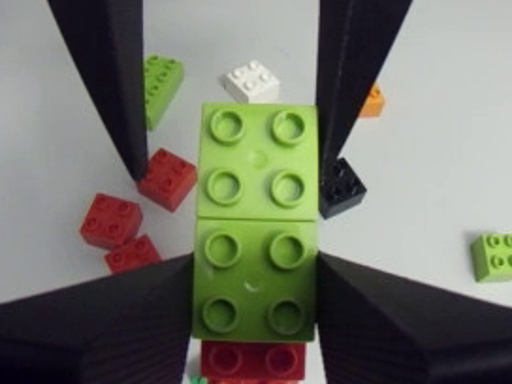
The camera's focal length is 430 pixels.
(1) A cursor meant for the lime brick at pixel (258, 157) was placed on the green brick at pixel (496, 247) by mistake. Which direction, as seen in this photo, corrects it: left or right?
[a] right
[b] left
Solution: [b]
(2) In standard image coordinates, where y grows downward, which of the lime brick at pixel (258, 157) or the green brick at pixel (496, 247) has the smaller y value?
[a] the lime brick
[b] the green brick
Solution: [a]
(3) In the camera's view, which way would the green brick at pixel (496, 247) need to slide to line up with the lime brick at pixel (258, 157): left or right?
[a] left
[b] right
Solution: [a]
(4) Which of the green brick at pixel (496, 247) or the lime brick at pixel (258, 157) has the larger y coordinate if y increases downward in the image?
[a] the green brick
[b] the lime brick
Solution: [a]
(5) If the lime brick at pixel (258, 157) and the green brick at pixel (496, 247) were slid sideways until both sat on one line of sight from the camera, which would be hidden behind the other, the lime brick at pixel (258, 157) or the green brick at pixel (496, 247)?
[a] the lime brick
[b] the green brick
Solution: [b]
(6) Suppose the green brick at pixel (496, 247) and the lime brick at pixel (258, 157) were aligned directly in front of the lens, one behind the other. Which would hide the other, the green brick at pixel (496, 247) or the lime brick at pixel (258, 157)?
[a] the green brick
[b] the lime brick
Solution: [b]
